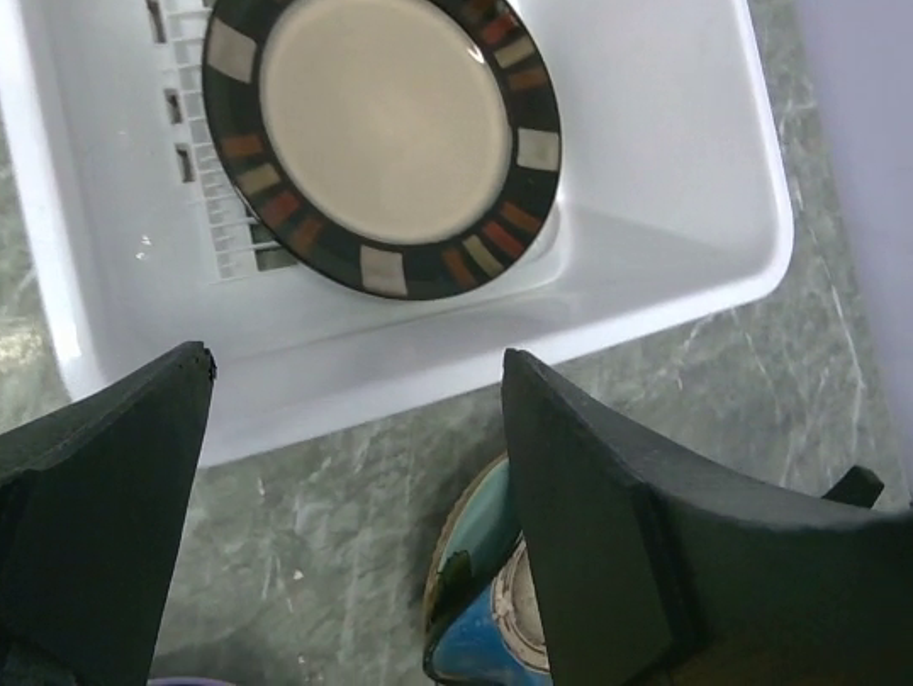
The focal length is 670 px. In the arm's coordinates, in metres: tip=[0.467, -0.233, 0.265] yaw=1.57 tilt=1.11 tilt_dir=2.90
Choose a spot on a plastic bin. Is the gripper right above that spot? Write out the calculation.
Plastic bin: at (700, 270)
Spot straight below the gripper: (185, 380)
Error right in the picture ≈ 0.242 m
Error up in the picture ≈ 0.061 m
Picture right, in the arm's axes = (cos(yaw), sin(yaw)) = (cos(1.57), sin(1.57)) = (0.001, 1.000)
Picture up, in the arm's axes = (-sin(yaw), cos(yaw)) = (-1.000, 0.001)
Move = error right * picture right + error up * picture up = 0.242 * (0.001, 1.000) + 0.061 * (-1.000, 0.001) = (-0.061, 0.242) m
New position = tip + move = (0.467, -0.233) + (-0.061, 0.242) = (0.406, 0.009) m
Distance to move = sqrt((-0.061)^2 + 0.242^2) = 0.250 m
Lined up (within 0.02 m)? 0.250 >= 0.02, so no
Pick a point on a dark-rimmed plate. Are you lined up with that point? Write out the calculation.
Dark-rimmed plate: at (386, 109)
Spot straight below the gripper: (185, 380)
Error right in the picture ≈ 0.096 m
Error up in the picture ≈ 0.158 m
Picture right, in the arm's axes = (cos(yaw), sin(yaw)) = (cos(1.57), sin(1.57)) = (0.001, 1.000)
Picture up, in the arm's axes = (-sin(yaw), cos(yaw)) = (-1.000, 0.001)
Move = error right * picture right + error up * picture up = 0.096 * (0.001, 1.000) + 0.158 * (-1.000, 0.001) = (-0.158, 0.096) m
New position = tip + move = (0.467, -0.233) + (-0.158, 0.096) = (0.309, -0.137) m
Distance to move = sqrt((-0.158)^2 + 0.096^2) = 0.185 m
Lined up (within 0.02 m)? 0.185 >= 0.02, so no
